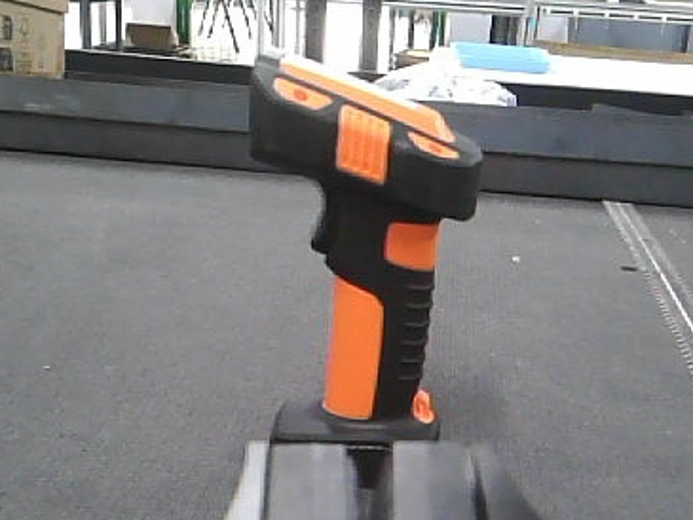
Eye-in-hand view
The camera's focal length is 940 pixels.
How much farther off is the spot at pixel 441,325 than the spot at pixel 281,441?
18.7 centimeters.
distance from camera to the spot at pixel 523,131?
91.8 centimeters.
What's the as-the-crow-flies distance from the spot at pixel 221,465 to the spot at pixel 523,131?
57.6 centimeters.
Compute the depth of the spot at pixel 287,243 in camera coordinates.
75.5 centimeters.
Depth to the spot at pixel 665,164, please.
90.6 centimeters.
